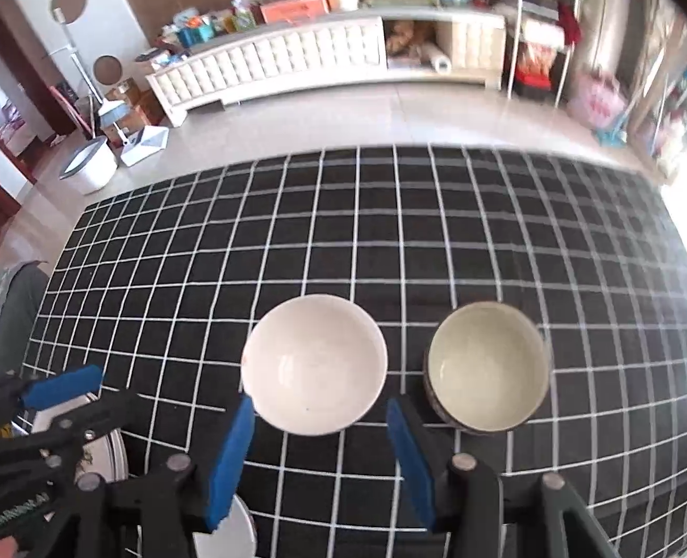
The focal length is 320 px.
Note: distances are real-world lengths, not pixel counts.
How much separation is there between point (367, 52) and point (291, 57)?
34.1cm

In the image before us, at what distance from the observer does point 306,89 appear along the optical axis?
141.8 centimetres

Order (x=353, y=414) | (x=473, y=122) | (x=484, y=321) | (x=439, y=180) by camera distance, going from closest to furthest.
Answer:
(x=353, y=414) → (x=484, y=321) → (x=439, y=180) → (x=473, y=122)

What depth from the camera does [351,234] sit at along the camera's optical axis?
35.7 centimetres

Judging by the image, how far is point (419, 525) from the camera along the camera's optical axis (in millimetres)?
201

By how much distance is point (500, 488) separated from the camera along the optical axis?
0.196 ft

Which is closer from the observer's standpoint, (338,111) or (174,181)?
(174,181)

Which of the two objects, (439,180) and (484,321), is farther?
(439,180)

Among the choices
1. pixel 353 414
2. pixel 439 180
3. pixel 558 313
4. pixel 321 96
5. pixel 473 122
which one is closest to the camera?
pixel 353 414

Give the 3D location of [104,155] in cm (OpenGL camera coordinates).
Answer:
(-120.1, 68.9, -121.7)

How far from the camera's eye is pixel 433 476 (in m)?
0.070

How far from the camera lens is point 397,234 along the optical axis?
350 millimetres

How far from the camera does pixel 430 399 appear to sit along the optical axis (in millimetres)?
218

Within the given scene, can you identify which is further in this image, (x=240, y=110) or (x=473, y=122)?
(x=240, y=110)

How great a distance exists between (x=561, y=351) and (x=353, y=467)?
23.1cm

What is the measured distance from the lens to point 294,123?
125.3 centimetres

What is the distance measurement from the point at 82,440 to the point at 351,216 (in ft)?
1.107

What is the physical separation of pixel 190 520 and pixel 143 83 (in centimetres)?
217.9

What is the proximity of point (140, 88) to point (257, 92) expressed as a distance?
2.723 ft

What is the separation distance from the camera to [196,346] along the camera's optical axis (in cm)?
30.9

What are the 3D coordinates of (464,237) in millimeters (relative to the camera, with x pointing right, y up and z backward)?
(135, 48, -339)

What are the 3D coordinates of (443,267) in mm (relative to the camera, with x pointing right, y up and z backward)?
(104, 13, -322)

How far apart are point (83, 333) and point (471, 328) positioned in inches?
18.94
